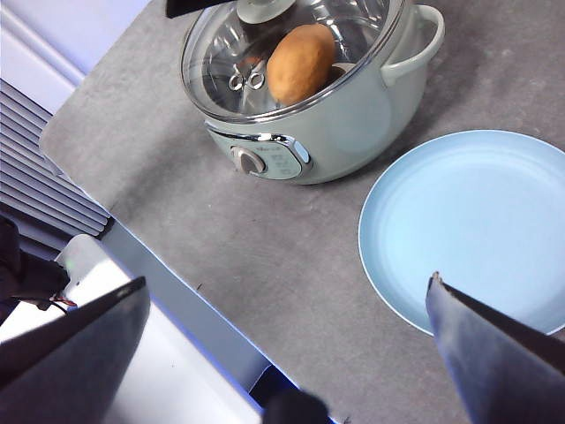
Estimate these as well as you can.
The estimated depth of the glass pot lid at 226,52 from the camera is 46 cm.
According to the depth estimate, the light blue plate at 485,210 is 37 cm from the camera.
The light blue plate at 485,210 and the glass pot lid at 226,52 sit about 33 cm from each other.
